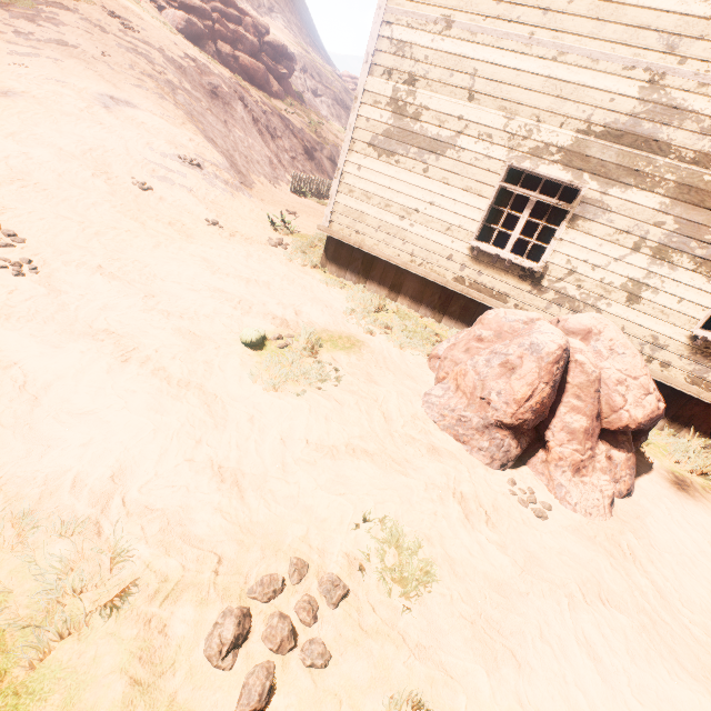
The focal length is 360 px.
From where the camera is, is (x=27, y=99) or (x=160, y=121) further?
(x=160, y=121)

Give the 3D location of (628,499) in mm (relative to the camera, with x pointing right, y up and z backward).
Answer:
(3557, -1876, -4637)

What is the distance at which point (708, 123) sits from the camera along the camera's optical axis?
17.0ft

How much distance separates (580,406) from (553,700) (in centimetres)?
294

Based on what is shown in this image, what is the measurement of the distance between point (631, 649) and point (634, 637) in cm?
14

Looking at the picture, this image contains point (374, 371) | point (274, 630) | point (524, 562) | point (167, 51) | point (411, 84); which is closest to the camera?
point (274, 630)

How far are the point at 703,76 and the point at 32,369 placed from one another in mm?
9214

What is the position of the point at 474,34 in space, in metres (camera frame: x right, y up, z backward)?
(2.03, 5.45, -6.04)

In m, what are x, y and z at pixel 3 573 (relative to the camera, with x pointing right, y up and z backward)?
(-2.07, -1.28, -2.09)

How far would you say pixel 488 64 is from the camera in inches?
240

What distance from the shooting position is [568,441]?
4.30 m

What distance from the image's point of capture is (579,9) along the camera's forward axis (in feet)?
17.7

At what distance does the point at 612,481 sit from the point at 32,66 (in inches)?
707

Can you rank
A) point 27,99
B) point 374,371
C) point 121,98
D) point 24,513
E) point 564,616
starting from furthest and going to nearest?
1. point 121,98
2. point 27,99
3. point 374,371
4. point 564,616
5. point 24,513

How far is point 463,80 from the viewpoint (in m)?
6.32

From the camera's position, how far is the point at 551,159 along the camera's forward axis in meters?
6.11

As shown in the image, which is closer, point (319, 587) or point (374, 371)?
point (319, 587)

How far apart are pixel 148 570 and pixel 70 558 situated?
46 cm

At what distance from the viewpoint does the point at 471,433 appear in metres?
4.42

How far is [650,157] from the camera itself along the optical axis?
5555mm

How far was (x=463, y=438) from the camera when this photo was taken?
4473mm

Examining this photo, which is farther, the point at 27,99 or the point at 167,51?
the point at 167,51

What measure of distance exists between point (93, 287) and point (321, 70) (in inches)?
2266
